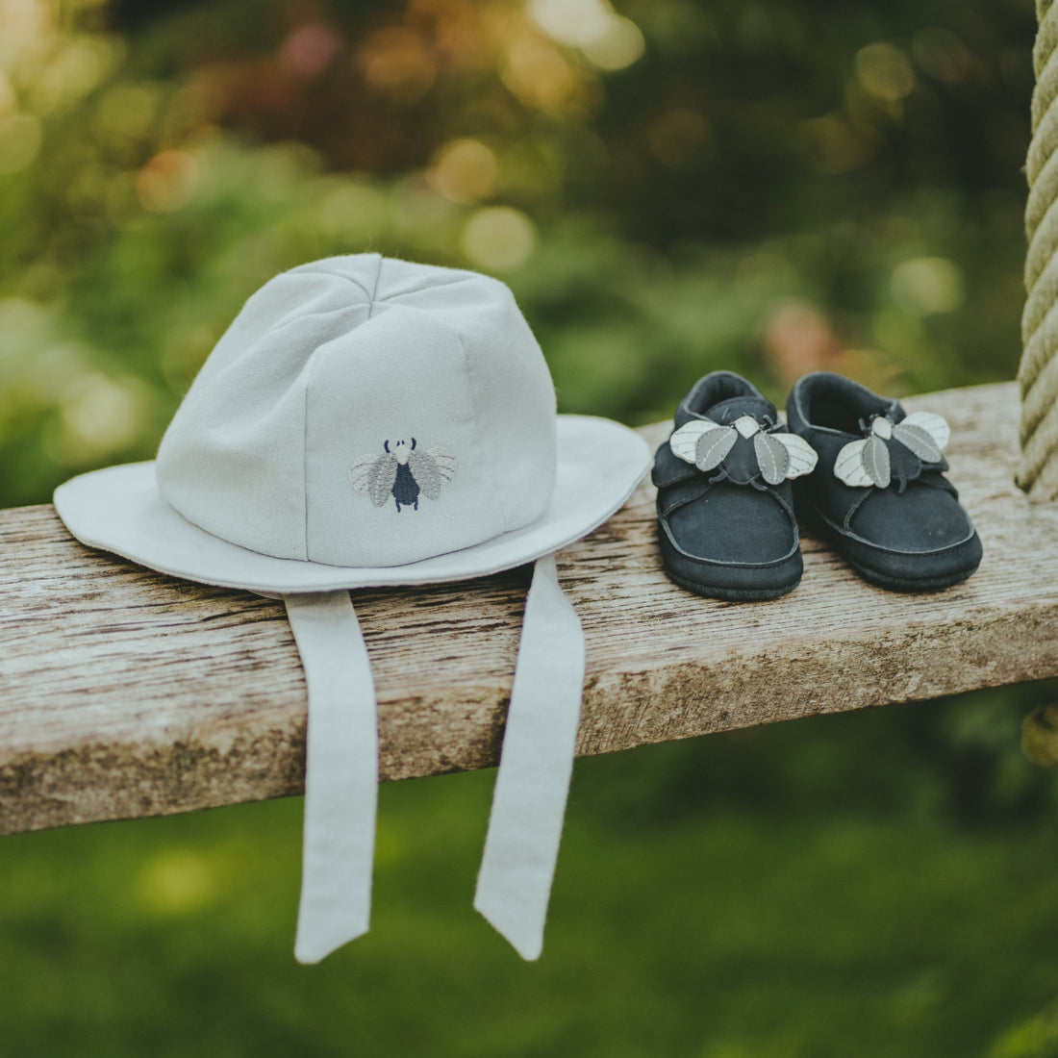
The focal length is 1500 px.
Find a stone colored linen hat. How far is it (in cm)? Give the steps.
Pixel: (383, 503)
Opposite edges: (319, 264), (526, 958)
Span in pixels = √((526 - 319)² + (958 - 264)²) = 724 px
True span ≈ 30.5 cm
Distance from the camera = focal length × true span / span in pixels = 1500 × 30.5 / 724 = 63.2 cm
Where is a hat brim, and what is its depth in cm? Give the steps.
Pixel: (223, 563)
Opposite edges: (84, 541), (630, 495)
Span in pixels = √((630 - 84)² + (541 - 495)²) = 548 px
True span ≈ 24.6 cm
Distance from the camera = focal length × true span / span in pixels = 1500 × 24.6 / 548 = 67.3 cm
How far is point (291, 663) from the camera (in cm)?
60.6
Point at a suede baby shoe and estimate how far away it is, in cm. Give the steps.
Pixel: (730, 494)
Opposite edges: (723, 371), (737, 600)
Span in pixels = √((737 - 723)² + (600 - 371)²) = 229 px
True span ≈ 10.3 cm
Distance from the camera = focal length × true span / span in pixels = 1500 × 10.3 / 229 = 67.5 cm
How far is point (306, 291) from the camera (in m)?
0.665
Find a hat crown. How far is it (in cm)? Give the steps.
Pixel: (366, 415)
Opposite edges: (160, 454), (550, 384)
Span in pixels = √((550 - 160)² + (454 - 384)²) = 396 px
True span ≈ 16.9 cm
Distance from the camera = focal length × true span / span in pixels = 1500 × 16.9 / 396 = 64.0 cm
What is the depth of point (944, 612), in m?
0.650
